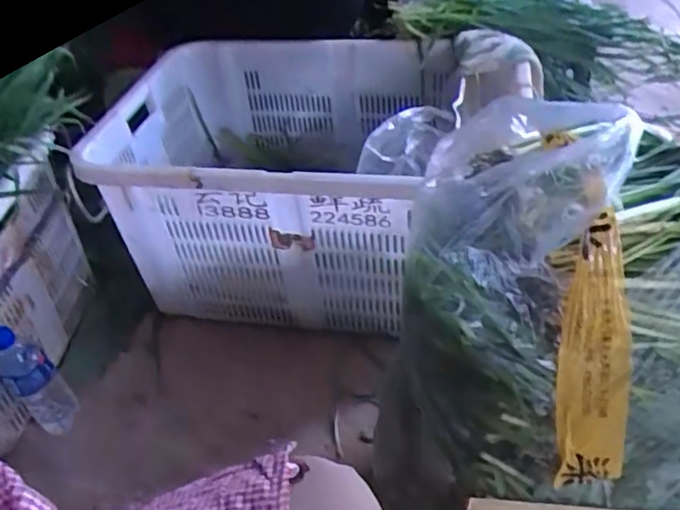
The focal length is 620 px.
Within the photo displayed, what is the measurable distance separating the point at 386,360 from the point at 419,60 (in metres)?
0.556

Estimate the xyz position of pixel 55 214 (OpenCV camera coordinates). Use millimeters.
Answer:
(-464, -66, 1017)

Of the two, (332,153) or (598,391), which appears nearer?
(598,391)

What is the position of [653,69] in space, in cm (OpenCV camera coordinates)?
(84.5, -50.0, 168.0)

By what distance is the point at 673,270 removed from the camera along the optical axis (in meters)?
0.515

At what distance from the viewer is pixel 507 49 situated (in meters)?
1.051

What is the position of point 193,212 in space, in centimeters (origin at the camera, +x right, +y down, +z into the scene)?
(-21.8, -6.4, 92.5)

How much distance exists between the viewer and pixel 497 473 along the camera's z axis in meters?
0.613

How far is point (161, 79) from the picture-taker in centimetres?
122.8

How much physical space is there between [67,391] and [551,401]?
0.763 m

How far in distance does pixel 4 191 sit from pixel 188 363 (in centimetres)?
39.9

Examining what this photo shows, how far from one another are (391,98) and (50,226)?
65.5 centimetres

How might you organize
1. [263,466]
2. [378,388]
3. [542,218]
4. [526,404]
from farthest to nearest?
[378,388], [526,404], [542,218], [263,466]

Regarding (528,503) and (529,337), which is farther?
(528,503)

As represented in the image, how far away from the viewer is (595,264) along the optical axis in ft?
1.655

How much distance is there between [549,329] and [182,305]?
72.4 cm

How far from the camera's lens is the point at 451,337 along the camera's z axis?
0.558 meters

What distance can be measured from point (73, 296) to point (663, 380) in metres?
0.974

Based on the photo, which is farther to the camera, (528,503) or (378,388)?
(378,388)

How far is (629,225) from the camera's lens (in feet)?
1.681

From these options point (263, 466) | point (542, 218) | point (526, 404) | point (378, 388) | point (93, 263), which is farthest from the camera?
point (93, 263)

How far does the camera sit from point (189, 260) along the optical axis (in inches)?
39.41

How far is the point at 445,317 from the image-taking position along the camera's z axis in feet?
1.802
